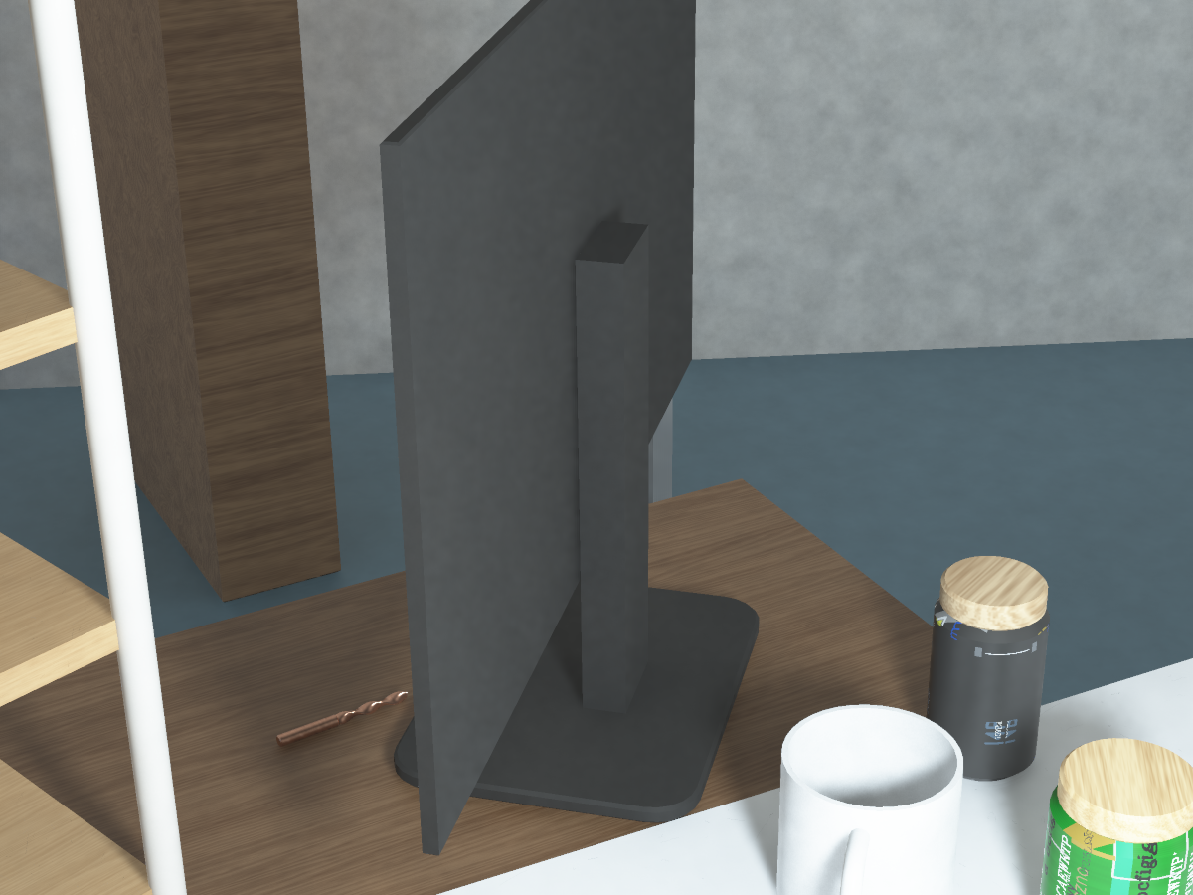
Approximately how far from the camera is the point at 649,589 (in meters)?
1.288

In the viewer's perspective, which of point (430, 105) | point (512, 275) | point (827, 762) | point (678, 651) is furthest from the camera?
point (678, 651)

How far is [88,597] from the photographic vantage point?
97.9 centimetres

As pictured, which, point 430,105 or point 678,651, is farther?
point 678,651

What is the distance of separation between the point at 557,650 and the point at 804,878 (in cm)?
26.6

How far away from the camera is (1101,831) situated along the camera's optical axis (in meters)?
0.944

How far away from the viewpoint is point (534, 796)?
110.7cm

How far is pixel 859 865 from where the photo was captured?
95.8 cm

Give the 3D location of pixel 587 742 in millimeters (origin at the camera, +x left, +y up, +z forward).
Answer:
(5, -161, 1146)

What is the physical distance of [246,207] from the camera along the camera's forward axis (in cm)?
266.1

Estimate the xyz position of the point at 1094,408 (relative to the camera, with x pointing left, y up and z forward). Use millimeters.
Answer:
(-805, 64, 3394)

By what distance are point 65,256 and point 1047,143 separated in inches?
109.22

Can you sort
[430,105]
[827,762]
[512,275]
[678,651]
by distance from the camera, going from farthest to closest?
[678,651]
[827,762]
[512,275]
[430,105]

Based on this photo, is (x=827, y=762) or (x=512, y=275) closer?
(x=512, y=275)

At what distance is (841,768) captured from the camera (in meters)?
1.062

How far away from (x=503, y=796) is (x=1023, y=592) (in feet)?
0.961

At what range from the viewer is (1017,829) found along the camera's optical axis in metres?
1.090

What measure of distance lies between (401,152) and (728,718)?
49.5 centimetres

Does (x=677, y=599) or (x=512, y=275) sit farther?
(x=677, y=599)

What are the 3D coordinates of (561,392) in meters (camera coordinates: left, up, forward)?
(0.018, 0.028, 1.059)

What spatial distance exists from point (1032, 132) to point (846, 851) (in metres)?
2.638

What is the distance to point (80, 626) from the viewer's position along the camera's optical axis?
0.956m

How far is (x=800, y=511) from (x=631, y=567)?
6.485 feet
